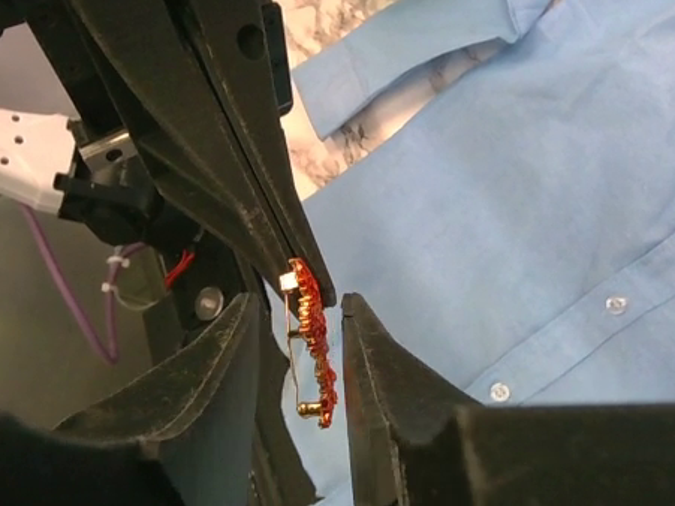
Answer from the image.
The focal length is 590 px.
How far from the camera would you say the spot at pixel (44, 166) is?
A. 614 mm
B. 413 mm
B
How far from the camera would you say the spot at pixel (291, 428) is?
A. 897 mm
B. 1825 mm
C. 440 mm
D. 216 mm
C
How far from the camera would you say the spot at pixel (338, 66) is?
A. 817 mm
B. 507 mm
B
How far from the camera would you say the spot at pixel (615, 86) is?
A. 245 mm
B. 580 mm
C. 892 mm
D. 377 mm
D
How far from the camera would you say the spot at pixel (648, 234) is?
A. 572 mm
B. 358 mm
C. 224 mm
B
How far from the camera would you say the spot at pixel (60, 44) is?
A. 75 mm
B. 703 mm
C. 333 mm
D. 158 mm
D
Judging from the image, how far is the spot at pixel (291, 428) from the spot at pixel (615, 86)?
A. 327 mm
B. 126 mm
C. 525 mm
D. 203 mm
A
